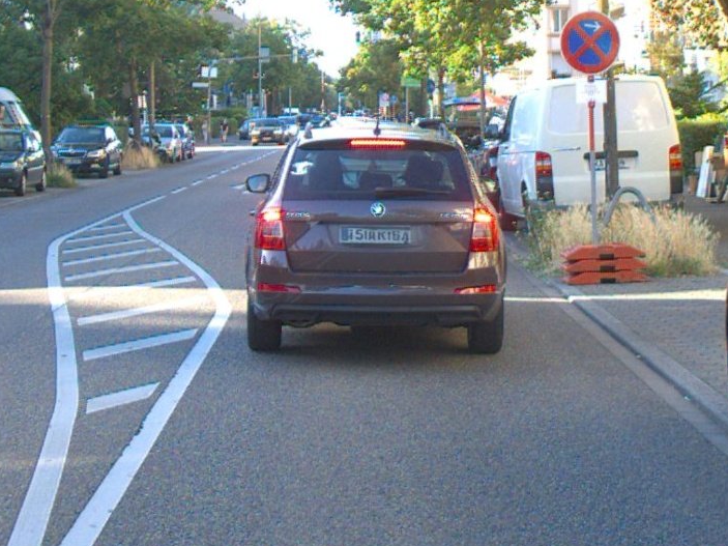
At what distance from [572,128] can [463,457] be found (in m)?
12.5

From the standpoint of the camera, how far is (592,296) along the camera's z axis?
48.4 feet

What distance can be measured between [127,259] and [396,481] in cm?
1167

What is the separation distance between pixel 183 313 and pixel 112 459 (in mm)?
5701

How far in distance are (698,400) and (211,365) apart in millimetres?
3119

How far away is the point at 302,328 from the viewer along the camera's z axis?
10617 millimetres

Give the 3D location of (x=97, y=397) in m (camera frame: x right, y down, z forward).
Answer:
(-1.47, 0.65, 9.36)

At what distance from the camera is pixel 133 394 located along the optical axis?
954cm

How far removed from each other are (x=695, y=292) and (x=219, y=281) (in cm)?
457

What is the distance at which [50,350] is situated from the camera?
11.3m

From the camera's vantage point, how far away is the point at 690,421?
8712 mm

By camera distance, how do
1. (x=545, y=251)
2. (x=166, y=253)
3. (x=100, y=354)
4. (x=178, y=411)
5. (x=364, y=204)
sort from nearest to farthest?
(x=178, y=411), (x=364, y=204), (x=100, y=354), (x=545, y=251), (x=166, y=253)

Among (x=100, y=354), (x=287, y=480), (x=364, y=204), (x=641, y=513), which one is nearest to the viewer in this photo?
(x=641, y=513)

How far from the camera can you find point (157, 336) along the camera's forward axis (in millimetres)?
11989

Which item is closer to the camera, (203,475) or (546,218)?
(203,475)

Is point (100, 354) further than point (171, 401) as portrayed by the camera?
Yes

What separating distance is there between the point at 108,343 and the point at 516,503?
533 centimetres

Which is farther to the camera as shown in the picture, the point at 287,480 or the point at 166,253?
the point at 166,253

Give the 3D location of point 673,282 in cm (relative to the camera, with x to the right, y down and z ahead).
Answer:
(291, 8, 1573)

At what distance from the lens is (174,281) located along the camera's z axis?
52.9 ft

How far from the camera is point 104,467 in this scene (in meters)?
7.52

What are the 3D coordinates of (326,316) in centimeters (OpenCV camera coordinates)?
(-23, 25, 1031)

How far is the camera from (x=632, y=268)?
15995 mm
